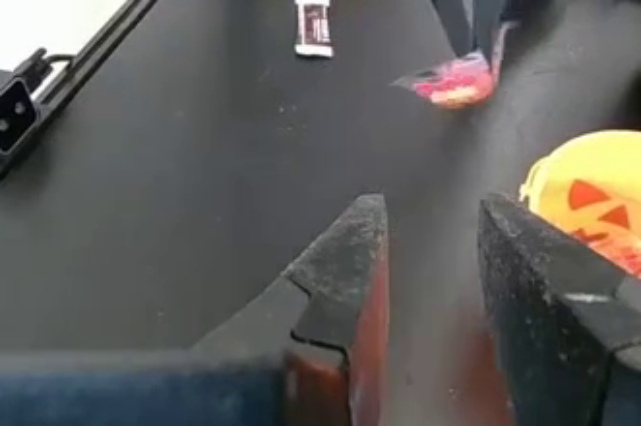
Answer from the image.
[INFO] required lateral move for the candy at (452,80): right
